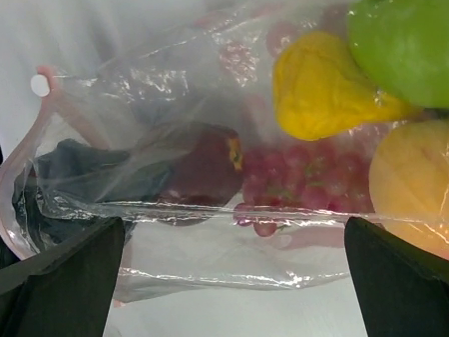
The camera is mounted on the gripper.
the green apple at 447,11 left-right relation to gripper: right
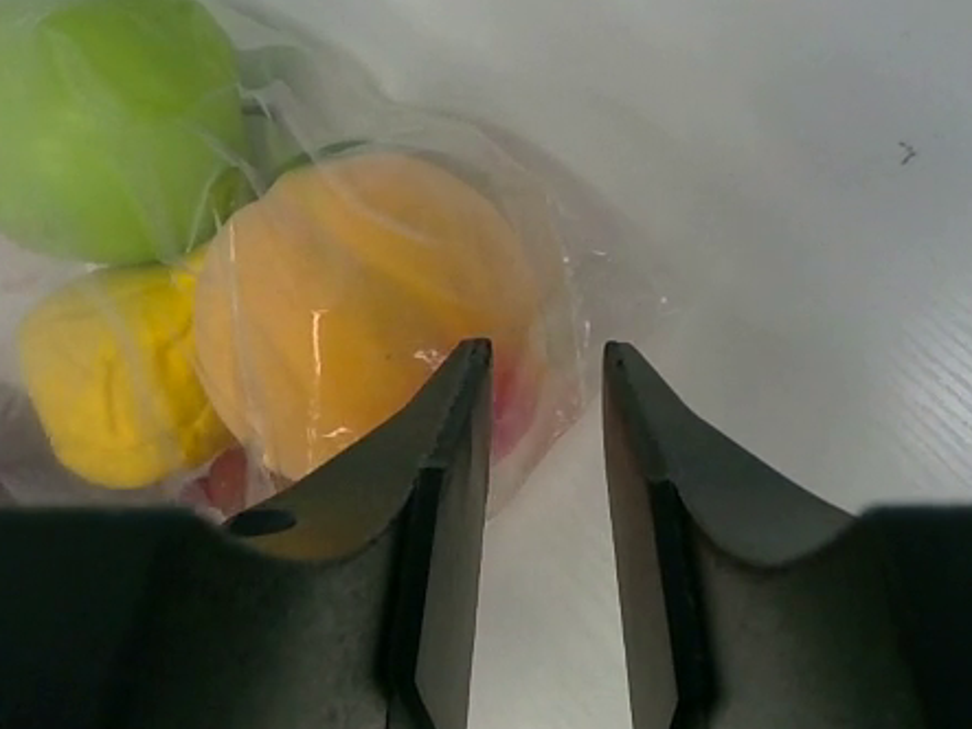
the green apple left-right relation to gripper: left
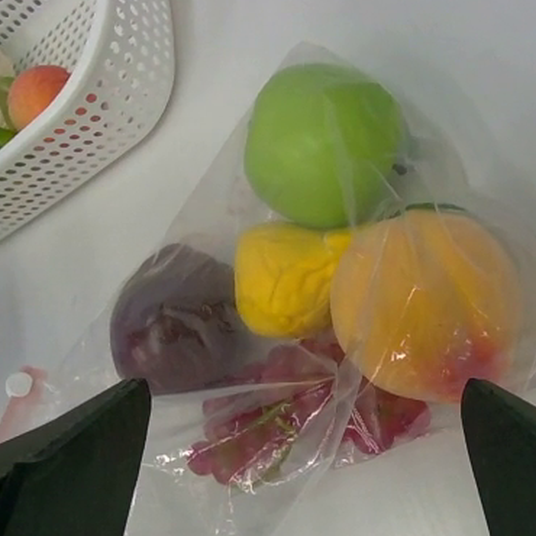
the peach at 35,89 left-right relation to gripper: left
